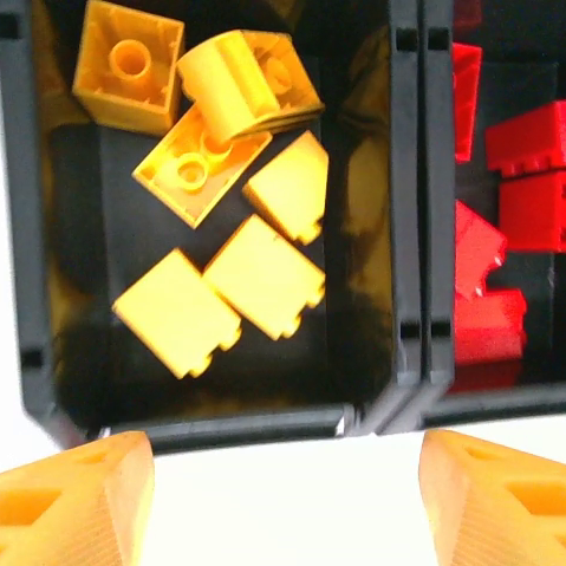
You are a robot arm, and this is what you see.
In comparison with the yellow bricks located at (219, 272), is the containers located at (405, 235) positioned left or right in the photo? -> right
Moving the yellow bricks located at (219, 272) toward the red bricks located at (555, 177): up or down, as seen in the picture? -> up
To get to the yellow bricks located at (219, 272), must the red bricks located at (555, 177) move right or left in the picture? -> left
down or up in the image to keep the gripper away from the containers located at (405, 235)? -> down
